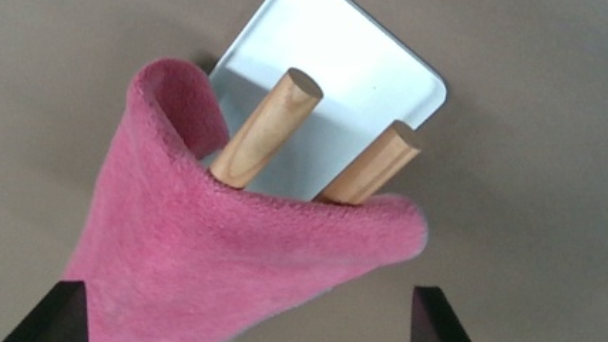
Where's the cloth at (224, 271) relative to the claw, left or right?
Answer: left
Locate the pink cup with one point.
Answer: can't see any pink cup
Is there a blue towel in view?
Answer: no
